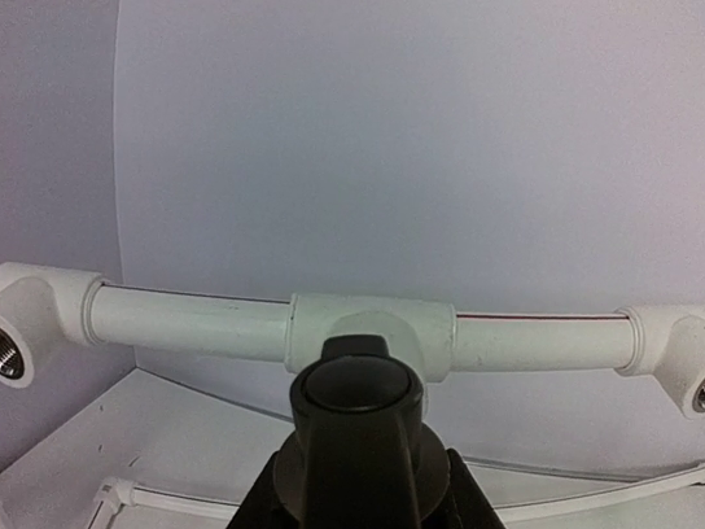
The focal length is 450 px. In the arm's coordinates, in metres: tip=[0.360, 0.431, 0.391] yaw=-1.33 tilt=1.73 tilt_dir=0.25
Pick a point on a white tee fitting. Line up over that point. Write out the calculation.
White tee fitting: pixel (683, 346)
Going straight down, the gripper lands at: (368, 471)
Gap right in the image ≈ 0.134 m
Gap up in the image ≈ 0.059 m
Image right, in the arm's axes = (cos(yaw), sin(yaw)) = (cos(-1.33), sin(-1.33)) = (0.238, -0.971)
Image up, in the arm's axes = (-sin(yaw), cos(yaw)) = (0.971, 0.238)
Move = gap right × image right + gap up × image up = 0.134 × (0.238, -0.971) + 0.059 × (0.971, 0.238) = (0.089, -0.116) m
Goal = tip + move = (0.360, 0.431) + (0.089, -0.116) = (0.449, 0.315) m
Length of the move = √(0.089² + (-0.116)²) = 0.146 m
Already lined up (within 0.02 m)? 0.146 ≥ 0.02, so no
